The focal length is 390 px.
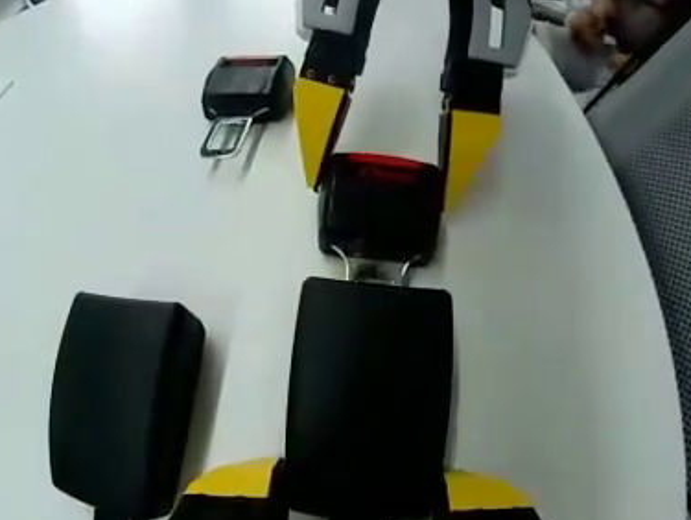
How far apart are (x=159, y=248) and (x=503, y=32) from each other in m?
0.180

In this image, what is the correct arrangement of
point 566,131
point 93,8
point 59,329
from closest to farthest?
1. point 59,329
2. point 566,131
3. point 93,8

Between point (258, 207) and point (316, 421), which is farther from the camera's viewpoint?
point (258, 207)

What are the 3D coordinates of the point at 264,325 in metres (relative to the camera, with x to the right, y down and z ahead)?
(-0.032, 0.026, 0.152)

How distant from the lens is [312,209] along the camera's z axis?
183 mm

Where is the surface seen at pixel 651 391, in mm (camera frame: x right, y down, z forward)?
(150, 63, 139)

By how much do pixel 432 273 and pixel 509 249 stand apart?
4.4 cm

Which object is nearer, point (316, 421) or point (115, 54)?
point (316, 421)

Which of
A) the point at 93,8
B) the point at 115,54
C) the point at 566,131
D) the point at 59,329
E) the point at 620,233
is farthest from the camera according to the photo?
the point at 93,8

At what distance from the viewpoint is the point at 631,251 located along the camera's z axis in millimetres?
181

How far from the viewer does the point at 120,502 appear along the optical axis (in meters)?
0.093

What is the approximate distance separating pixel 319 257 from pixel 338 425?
8.2 cm

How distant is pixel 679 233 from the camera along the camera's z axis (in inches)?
7.00

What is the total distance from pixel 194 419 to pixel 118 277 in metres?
0.077

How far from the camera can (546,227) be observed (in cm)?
18.5

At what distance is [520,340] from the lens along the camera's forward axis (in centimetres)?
15.2

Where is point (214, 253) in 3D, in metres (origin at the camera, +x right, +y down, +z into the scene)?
(-0.059, -0.003, 0.168)

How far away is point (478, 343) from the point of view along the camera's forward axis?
0.496 ft

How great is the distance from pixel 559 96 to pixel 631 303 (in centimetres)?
17.8

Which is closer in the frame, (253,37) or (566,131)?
(566,131)

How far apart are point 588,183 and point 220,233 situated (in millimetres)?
215

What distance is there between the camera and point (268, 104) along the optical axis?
20.1 cm

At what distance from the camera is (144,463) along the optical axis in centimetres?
9.9
